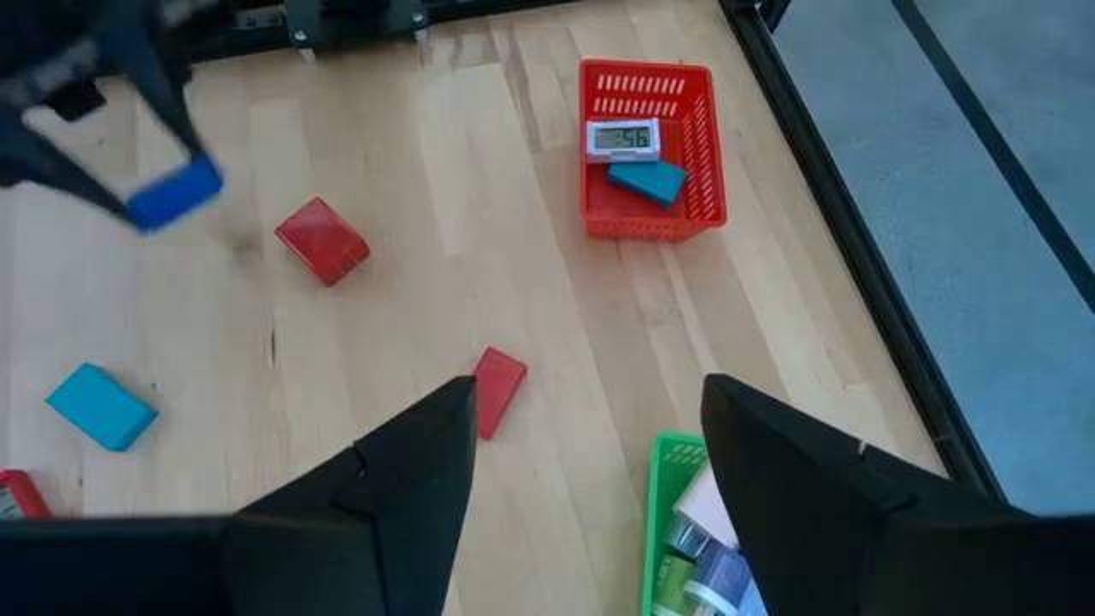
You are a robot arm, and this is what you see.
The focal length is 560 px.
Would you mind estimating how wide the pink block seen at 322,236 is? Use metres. 0.044 m
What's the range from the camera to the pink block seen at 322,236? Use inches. 17.0 in
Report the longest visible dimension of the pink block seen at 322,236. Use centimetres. 6.3 cm
